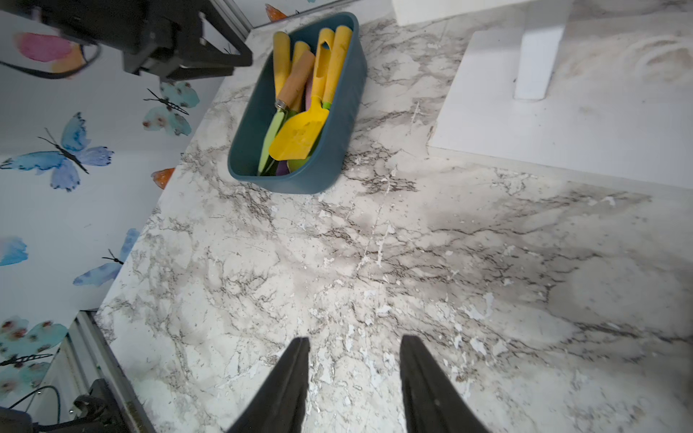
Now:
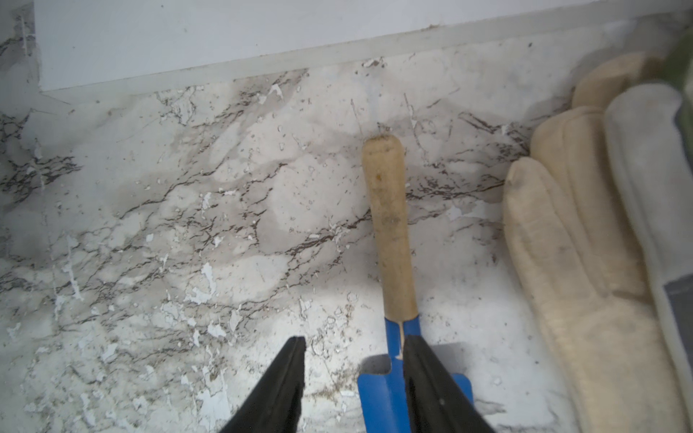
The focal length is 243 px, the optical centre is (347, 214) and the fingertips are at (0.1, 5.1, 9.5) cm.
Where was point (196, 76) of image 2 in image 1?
[535, 169]
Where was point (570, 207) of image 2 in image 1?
out of view
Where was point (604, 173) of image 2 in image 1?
out of view
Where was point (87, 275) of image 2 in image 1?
[391, 253]
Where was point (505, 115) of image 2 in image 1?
out of view
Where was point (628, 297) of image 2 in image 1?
out of view
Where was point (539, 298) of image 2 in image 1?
out of view
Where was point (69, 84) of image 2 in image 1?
[443, 146]
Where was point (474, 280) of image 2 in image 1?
out of view
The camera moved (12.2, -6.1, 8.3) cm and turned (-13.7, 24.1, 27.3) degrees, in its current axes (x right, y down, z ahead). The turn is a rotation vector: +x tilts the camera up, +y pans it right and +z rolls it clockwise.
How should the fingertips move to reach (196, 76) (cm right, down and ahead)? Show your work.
Same point in image 1: (535, 169)
Lens distortion: small
With the camera's turn undone = (535, 169) rotated by (13.7, -24.1, -27.3) degrees = (371, 66)
Parallax in x = 371 - 196 = 175 px
Pixels from centre = 371 - 347 = 24 px
Depth = (focal length × move right - pixels from centre × move ahead) / parallax = (243 × 12.2 - 24 × 8.3) / 175 = (2964.6 - 199.2) / 175 = 2765.4 / 175 = 15.8 cm
Right of the camera ≈ -9.9 cm
Down from the camera ≈ -8.4 cm
Offset = (right, down, depth) - fingertips = (-9.9, -8.4, 15.8) - (0.1, 5.1, 9.5) = (-10.0, -13.5, 6.3) cm
Between the fingers? no
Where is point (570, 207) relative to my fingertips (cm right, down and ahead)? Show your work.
Same point in image 1: out of view, so can't triangulate
Depth by eye ≈ 11.6 cm
Right of the camera = (x - centre x) × depth / focal length = (570 - 347) × 11.6 / 243 = 10.6 cm
Down from the camera = (y - centre y) × depth / focal length = (207 - 214) × 11.6 / 243 = -0.3 cm
Offset = (right, down, depth) - fingertips = (10.6, -0.3, 11.6) - (0.1, 5.1, 9.5) = (10.5, -5.4, 2.1) cm
Between the fingers? no
